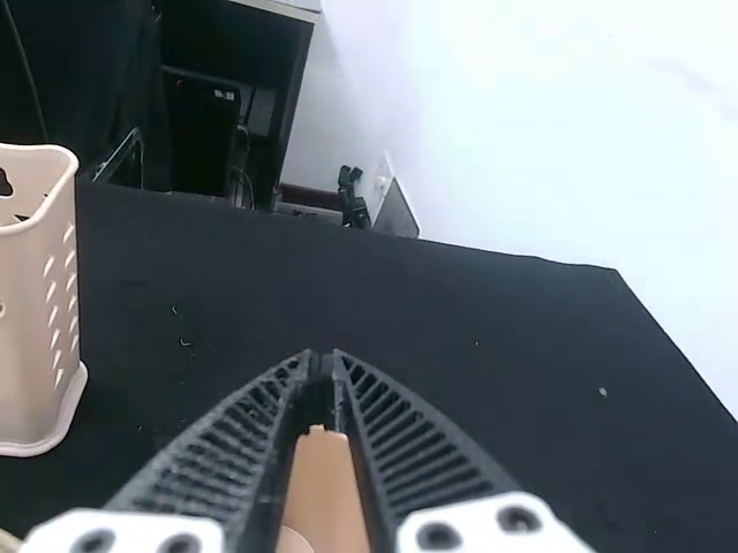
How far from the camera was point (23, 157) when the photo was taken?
26.4 centimetres

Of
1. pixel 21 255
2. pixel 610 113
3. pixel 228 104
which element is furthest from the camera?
pixel 228 104

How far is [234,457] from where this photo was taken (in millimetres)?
90

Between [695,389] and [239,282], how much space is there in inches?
16.07

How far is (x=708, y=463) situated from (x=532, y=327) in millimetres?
165

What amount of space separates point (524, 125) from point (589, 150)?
0.163 m

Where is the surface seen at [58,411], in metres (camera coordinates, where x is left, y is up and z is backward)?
(0.174, -0.082, -0.301)

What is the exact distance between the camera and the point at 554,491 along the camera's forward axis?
1.151ft

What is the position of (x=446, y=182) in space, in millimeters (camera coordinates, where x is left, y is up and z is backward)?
(-182, 185, -1125)

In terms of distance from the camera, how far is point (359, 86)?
1.485 metres

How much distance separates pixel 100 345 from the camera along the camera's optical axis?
344 mm

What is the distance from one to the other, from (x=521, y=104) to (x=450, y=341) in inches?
24.47

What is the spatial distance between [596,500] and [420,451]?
0.326 meters

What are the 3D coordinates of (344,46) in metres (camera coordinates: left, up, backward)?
(0.051, 0.619, -1.462)

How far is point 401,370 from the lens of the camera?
0.393m

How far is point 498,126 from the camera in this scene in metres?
0.964

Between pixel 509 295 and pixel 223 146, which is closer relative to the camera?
pixel 509 295

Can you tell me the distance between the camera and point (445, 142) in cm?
113.0

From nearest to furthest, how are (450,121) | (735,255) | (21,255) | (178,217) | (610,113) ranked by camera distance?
(21,255) → (178,217) → (735,255) → (610,113) → (450,121)

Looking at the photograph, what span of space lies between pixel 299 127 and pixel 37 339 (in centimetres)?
147.0

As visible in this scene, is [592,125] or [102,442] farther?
[592,125]

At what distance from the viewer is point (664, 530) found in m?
0.350

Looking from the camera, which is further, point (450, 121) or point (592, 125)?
point (450, 121)
